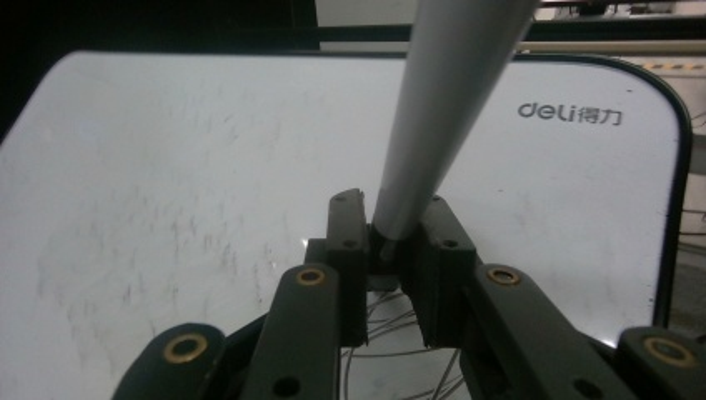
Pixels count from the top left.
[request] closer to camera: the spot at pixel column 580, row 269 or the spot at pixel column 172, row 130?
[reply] The spot at pixel column 580, row 269
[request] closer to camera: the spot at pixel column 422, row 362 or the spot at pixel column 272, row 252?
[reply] The spot at pixel column 422, row 362
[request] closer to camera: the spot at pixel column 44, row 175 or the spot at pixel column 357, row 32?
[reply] The spot at pixel column 44, row 175
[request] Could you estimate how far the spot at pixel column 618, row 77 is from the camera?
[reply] Approximately 11.3 cm
